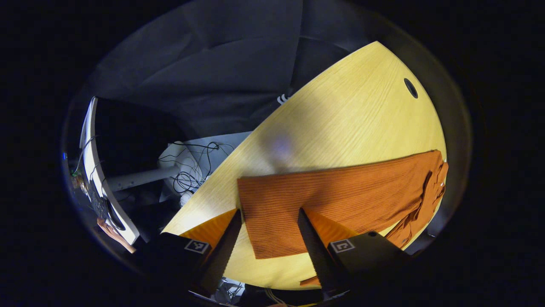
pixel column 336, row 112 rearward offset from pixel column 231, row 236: 0.03 metres
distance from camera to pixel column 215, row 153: 0.99 metres
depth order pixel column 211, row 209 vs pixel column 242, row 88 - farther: pixel column 242, row 88
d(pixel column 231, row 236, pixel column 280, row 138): 0.11 metres
